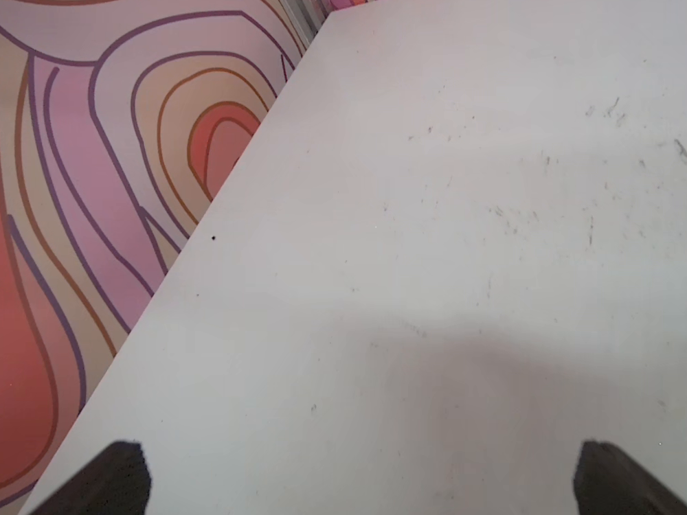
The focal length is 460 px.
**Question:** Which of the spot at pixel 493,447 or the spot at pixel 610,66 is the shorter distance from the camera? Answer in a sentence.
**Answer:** Of the spot at pixel 493,447 and the spot at pixel 610,66, the camera is closer to the spot at pixel 493,447.

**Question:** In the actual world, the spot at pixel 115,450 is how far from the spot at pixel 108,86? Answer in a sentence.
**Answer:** Between the spot at pixel 115,450 and the spot at pixel 108,86, the distance is 32.7 cm.

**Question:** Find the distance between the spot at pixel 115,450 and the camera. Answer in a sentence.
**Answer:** The depth of the spot at pixel 115,450 is 9.4 cm.

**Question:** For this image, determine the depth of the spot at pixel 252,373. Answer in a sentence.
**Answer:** The camera depth at the spot at pixel 252,373 is 25.6 cm.

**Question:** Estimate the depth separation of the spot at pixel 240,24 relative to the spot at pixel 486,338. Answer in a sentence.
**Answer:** Subtracting the depth of the spot at pixel 486,338 from that of the spot at pixel 240,24 gives 24.3 cm.

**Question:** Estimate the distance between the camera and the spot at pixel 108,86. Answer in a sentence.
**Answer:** From where the picture was taken, the spot at pixel 108,86 is about 34.6 cm away.

